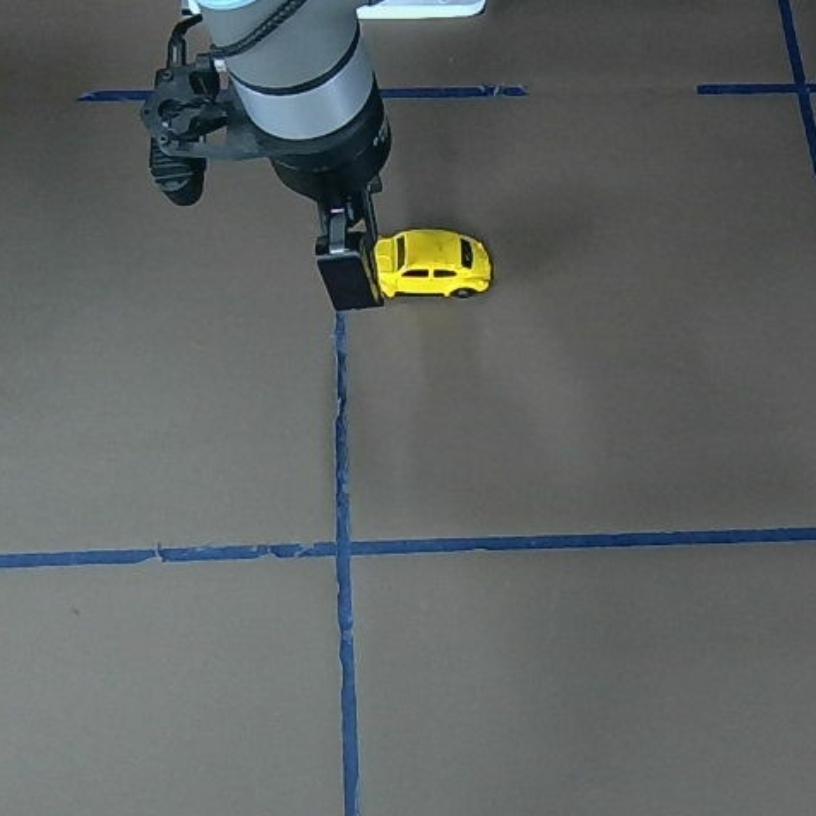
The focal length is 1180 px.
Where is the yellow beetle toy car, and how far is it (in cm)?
(407, 261), 89.4 cm
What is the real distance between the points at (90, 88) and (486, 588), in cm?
53.1
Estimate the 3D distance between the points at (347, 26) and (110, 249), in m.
0.387
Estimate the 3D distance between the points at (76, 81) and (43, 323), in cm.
22.8
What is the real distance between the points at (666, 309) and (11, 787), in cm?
57.9
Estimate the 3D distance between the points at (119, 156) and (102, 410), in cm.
22.3
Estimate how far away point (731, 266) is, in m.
0.940
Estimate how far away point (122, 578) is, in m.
0.815
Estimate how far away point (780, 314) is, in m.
0.925
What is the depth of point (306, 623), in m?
0.812
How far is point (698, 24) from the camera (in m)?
1.047
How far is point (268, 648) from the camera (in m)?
0.807
